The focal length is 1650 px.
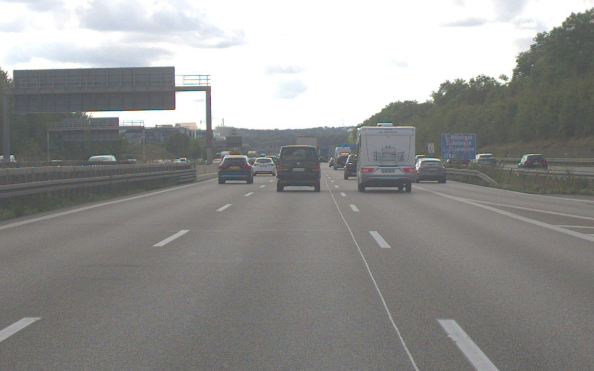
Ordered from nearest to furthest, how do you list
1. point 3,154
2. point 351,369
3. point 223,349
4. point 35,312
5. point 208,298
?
point 351,369
point 223,349
point 35,312
point 208,298
point 3,154

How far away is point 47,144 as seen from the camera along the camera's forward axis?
181 ft

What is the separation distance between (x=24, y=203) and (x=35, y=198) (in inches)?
13.9

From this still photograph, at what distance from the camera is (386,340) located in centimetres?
1344

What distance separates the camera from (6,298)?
17036mm

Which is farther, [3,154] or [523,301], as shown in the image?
[3,154]

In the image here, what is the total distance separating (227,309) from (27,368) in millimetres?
4530

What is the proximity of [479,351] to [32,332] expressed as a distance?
386 cm

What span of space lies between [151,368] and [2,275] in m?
8.93

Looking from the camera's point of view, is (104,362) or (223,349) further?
(223,349)

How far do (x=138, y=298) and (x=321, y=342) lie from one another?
453 centimetres

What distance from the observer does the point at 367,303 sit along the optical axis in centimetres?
1672

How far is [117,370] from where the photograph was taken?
37.9 feet

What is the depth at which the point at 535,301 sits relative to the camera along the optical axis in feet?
56.3

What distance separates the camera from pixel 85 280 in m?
19.2

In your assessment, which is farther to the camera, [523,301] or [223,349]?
[523,301]

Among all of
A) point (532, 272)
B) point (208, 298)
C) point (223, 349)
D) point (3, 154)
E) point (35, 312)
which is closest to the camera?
point (223, 349)

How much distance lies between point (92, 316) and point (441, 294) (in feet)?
13.9

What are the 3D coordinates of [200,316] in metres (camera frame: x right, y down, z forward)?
(-0.89, 1.21, 15.34)

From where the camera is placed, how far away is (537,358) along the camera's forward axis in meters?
12.3

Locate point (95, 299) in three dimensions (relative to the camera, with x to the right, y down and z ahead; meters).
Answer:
(-2.06, 1.16, 16.93)

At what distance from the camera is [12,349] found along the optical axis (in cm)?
1259

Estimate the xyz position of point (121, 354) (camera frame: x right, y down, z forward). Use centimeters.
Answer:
(-133, 127, 1253)
